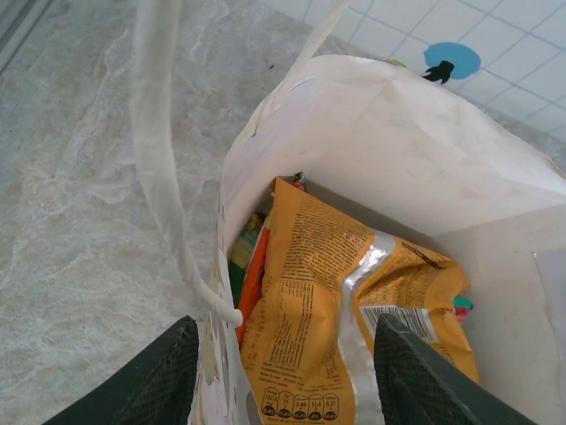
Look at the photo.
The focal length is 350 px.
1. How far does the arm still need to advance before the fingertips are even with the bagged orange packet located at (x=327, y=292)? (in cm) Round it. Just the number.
9
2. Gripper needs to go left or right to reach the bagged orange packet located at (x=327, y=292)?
right
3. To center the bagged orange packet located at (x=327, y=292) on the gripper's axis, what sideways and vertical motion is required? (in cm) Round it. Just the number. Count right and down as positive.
[2, 6]
